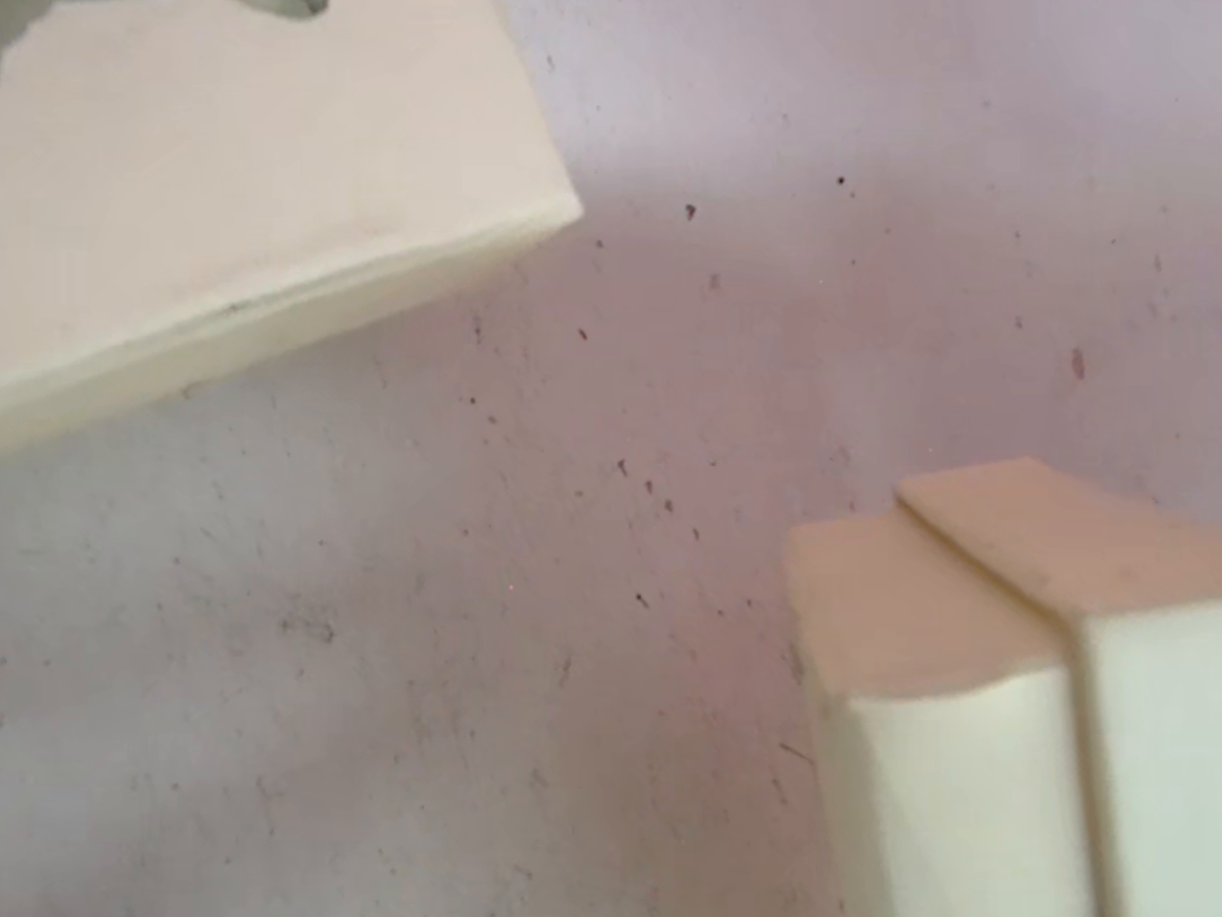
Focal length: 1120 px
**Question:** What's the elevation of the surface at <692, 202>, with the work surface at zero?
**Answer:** approximately 0.000 m

